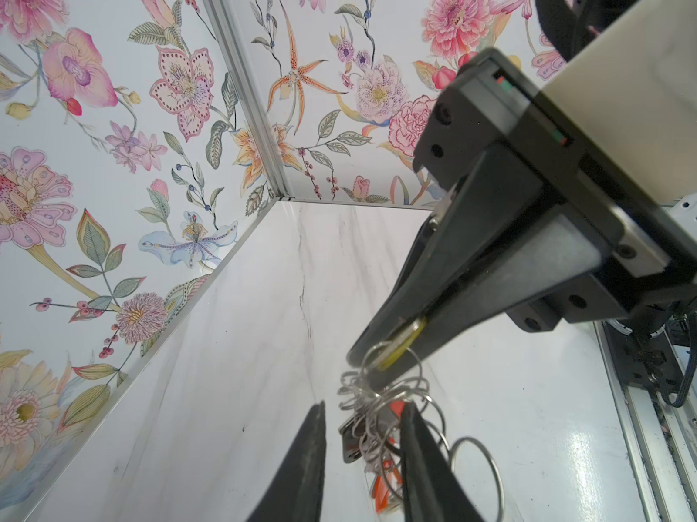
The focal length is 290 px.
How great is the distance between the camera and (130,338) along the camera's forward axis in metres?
0.563

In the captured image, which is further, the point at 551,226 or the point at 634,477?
the point at 634,477

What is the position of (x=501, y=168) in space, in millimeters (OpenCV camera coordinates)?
(48, -27, 88)

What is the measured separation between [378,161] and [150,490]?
705 mm

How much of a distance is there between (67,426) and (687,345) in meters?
0.920

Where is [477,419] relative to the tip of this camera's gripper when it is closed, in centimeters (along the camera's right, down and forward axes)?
(16.5, 14.4, 28.3)

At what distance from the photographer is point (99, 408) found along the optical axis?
20.48 inches

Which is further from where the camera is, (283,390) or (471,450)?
(283,390)

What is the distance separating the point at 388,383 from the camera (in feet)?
0.318

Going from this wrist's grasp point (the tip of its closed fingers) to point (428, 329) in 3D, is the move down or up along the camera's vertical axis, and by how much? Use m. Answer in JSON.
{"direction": "up", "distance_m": 0.029}

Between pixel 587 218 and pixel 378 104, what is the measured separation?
0.650 m

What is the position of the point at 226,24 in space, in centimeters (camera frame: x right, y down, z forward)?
(-26.1, -48.0, 63.6)

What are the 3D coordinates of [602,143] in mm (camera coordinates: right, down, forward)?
(81, -35, 88)

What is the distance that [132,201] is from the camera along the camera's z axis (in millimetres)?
546

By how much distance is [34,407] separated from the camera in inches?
17.64

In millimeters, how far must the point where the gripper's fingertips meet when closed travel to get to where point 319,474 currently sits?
19

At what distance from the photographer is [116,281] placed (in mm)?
537

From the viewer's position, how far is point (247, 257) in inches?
27.28

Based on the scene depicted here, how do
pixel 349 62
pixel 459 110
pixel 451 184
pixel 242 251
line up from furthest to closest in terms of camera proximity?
pixel 242 251, pixel 349 62, pixel 451 184, pixel 459 110

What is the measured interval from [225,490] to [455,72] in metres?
0.739

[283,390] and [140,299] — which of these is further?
[140,299]

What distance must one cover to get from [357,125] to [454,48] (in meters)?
0.252

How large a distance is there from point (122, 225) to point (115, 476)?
360 millimetres

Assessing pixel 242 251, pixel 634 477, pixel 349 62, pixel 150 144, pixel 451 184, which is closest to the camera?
pixel 451 184

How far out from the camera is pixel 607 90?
73mm

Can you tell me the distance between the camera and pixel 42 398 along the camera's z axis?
456 mm

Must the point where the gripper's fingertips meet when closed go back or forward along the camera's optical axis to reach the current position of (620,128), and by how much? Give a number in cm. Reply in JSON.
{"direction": "back", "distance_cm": 1.7}
